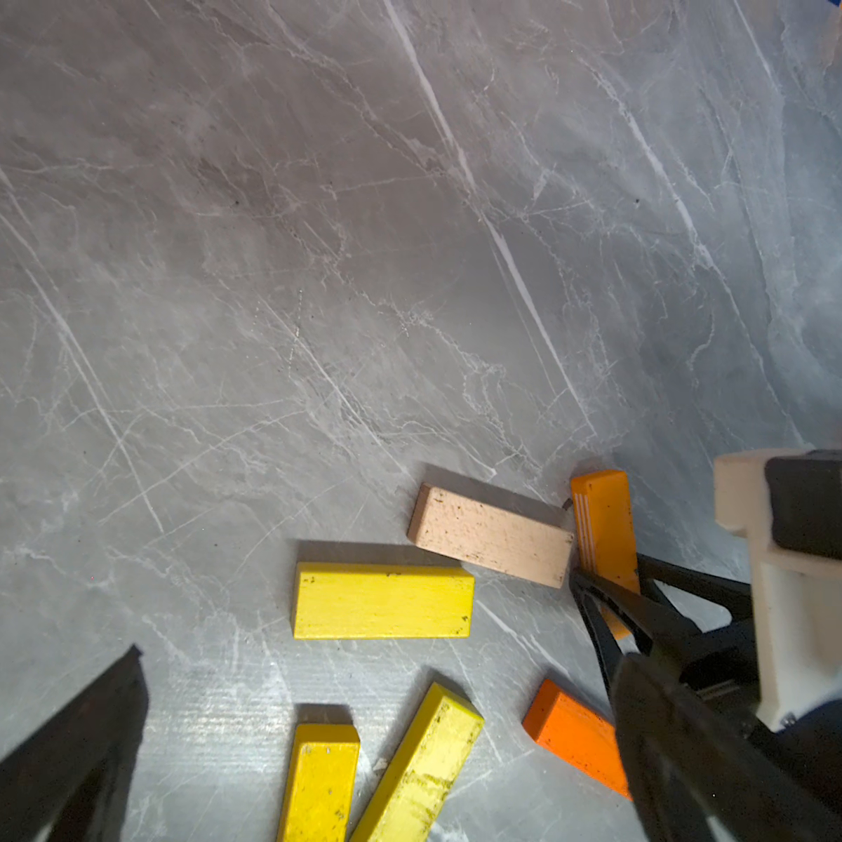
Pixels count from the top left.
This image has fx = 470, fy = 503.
Prompt: Current distance from fingertips to the tan plank located at (457, 528)?
Response: 14.7 centimeters

Prompt: Current distance from fingertips to the yellow top plank located at (401, 814)?
Response: 19.1 centimeters

Prompt: Current distance from fingertips to the orange block located at (564, 726)?
Response: 21.8 centimeters

